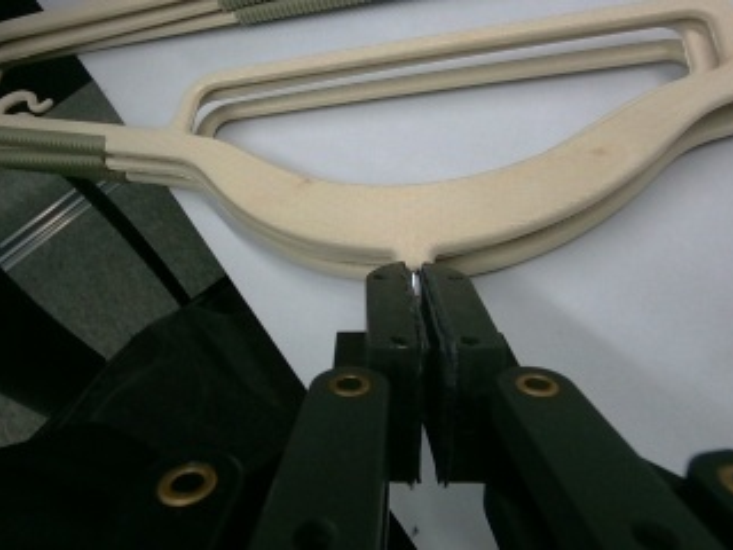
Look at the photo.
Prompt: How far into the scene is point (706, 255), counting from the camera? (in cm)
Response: The distance from the camera to point (706, 255) is 11 cm.

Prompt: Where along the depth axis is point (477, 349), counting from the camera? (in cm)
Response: Point (477, 349) appears at a camera distance of 7 cm.

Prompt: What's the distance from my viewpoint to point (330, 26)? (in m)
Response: From the viewpoint of this photo, point (330, 26) is 0.18 m away.

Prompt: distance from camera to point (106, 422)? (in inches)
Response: The range from the camera to point (106, 422) is 10 in.

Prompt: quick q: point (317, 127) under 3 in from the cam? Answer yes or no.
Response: no

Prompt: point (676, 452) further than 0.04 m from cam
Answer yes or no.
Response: yes

